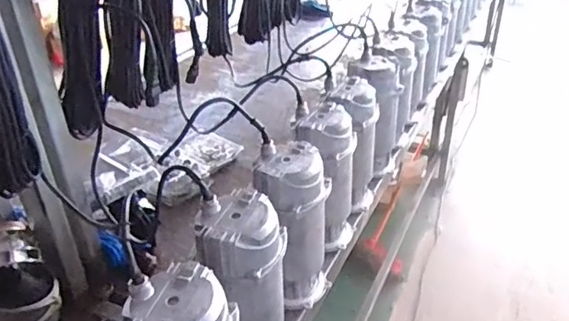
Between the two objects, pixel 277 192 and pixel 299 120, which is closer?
pixel 277 192

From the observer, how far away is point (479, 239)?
2.461m

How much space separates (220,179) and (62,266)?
51.7 centimetres

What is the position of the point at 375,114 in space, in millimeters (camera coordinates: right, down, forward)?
(202, -102, 1132)

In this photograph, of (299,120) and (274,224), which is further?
(299,120)

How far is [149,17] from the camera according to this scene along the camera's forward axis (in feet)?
3.149

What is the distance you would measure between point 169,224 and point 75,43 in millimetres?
513

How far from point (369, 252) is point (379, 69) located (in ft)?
3.848

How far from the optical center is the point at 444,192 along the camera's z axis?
272.8 cm

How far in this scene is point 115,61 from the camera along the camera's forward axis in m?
0.968

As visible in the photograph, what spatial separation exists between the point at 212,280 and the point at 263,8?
92.7 cm

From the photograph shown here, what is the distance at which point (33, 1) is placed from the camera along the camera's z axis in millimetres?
822

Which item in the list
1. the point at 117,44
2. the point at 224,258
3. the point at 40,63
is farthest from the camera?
the point at 117,44

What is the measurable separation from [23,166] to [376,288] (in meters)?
1.435

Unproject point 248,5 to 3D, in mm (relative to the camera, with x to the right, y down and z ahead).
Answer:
(-91, -400, 1343)

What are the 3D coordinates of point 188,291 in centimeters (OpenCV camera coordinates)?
(-11.6, 15.9, 62.9)

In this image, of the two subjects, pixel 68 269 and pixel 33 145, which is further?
pixel 68 269

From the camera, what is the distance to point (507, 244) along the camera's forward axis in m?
2.442

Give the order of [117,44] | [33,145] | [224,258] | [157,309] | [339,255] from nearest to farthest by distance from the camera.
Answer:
[157,309] → [224,258] → [33,145] → [117,44] → [339,255]

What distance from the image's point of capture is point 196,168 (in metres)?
1.366

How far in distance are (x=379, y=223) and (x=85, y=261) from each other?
61.50 inches

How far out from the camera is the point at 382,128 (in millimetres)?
1279

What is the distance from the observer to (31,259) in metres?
0.890
